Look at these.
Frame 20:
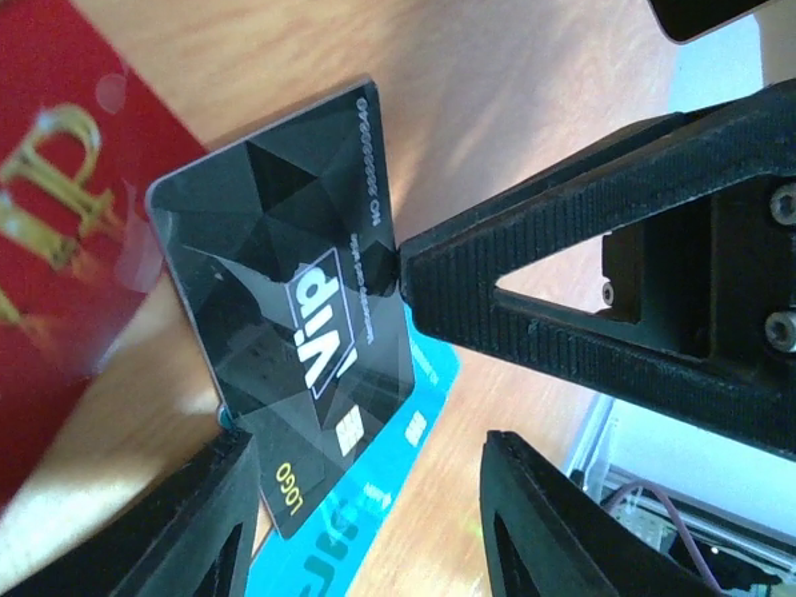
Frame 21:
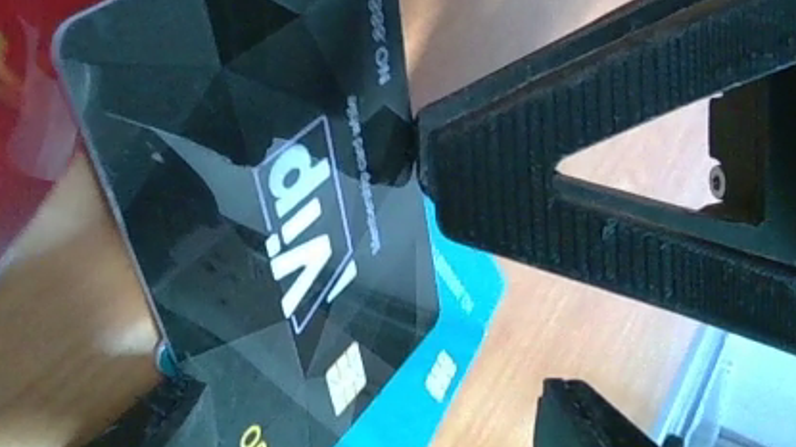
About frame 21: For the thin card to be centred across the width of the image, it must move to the right.
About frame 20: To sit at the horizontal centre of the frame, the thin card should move right.
